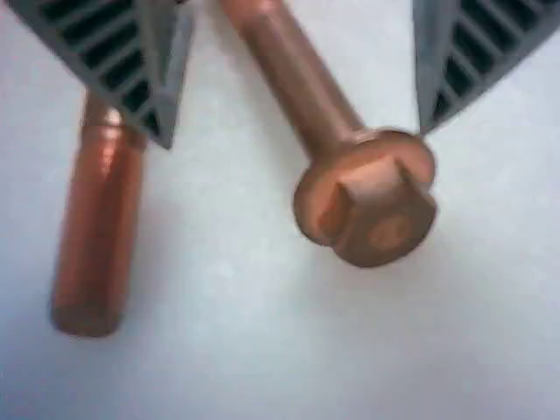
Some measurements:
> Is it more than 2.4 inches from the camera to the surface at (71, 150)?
Yes.
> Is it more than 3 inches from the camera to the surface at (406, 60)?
Yes.
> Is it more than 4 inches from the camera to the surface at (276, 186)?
Yes.
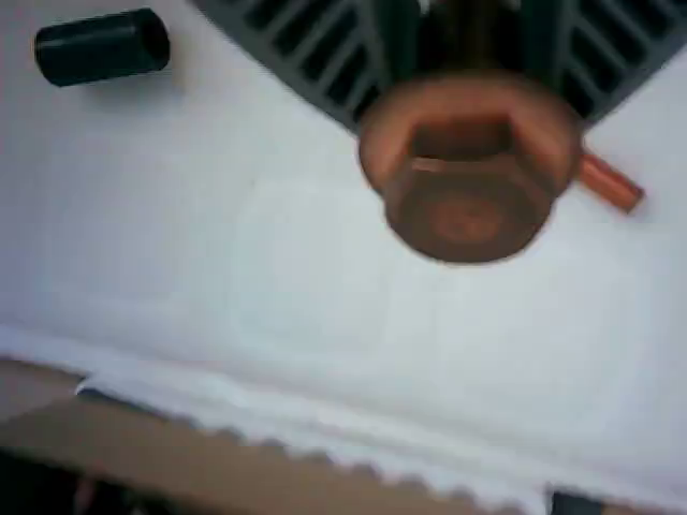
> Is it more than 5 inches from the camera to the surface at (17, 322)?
Yes.
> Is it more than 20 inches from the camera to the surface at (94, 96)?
No.
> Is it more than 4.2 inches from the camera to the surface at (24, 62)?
Yes.
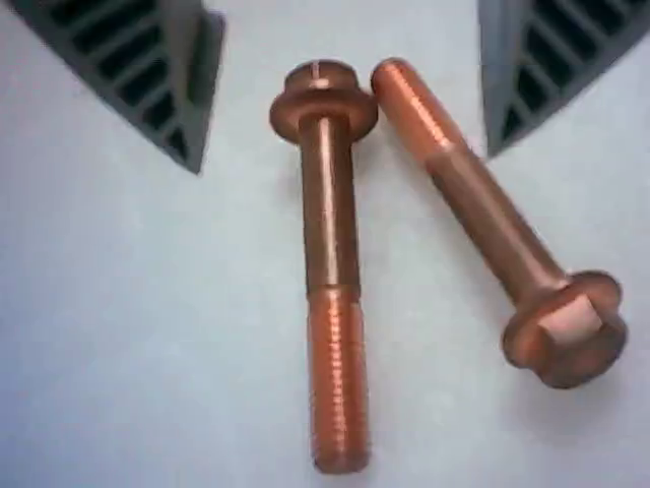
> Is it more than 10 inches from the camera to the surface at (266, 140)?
No.
